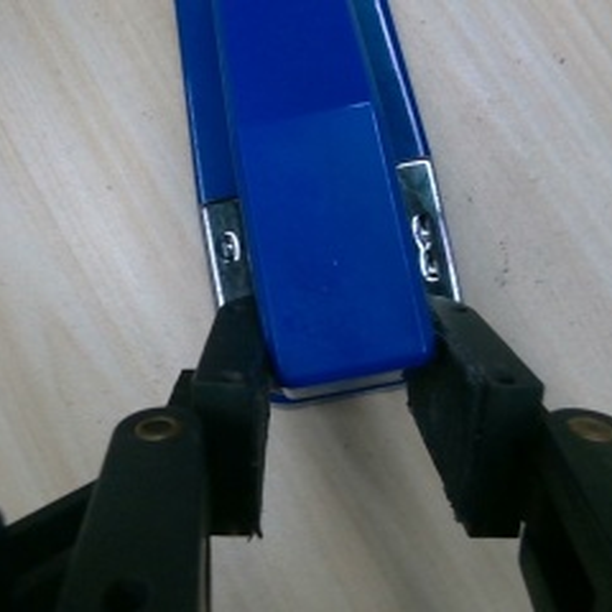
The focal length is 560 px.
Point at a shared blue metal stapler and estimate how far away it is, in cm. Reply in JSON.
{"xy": [325, 230], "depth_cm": 8.4}
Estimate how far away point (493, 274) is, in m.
0.137
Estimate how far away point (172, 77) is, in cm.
14.7
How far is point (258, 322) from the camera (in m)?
0.089
